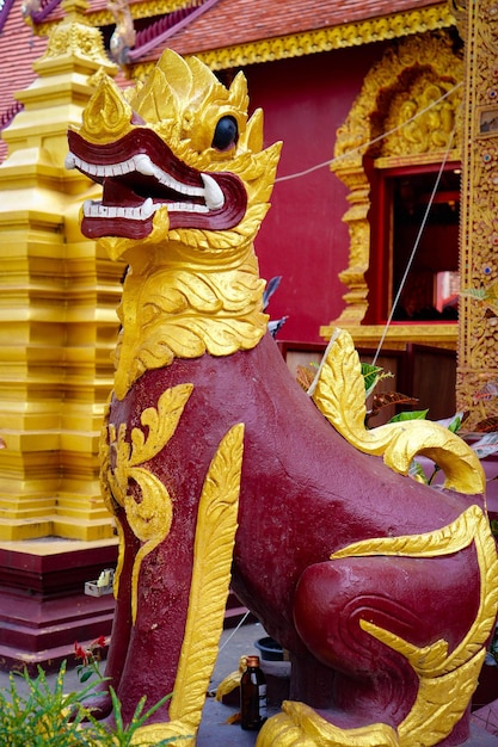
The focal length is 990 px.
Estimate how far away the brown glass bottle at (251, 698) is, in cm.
267.4
